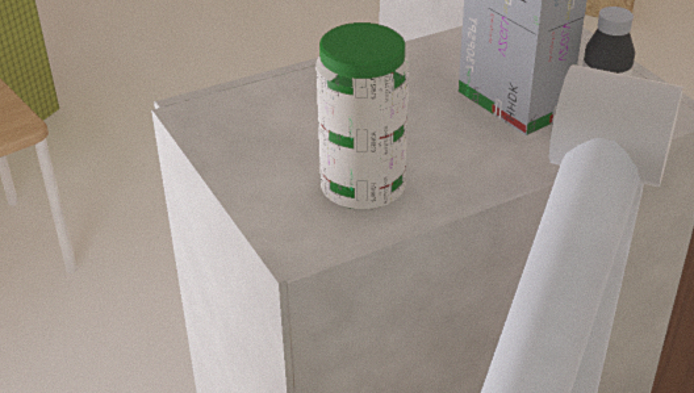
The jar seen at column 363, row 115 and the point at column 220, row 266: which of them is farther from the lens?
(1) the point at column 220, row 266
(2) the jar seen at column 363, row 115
(1)
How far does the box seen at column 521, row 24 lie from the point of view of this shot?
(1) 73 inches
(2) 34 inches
(2)
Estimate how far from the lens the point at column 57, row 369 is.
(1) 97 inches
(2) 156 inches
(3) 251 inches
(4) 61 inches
(1)
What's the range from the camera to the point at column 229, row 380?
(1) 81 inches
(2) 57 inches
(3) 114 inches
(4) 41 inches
(4)
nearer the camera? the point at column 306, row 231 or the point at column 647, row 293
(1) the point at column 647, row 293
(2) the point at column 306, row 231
(2)
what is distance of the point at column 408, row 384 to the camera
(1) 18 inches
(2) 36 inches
(2)
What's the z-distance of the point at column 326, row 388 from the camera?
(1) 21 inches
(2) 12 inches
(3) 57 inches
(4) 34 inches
(4)
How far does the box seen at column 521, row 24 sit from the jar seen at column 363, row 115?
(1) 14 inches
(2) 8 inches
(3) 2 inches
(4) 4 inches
(2)
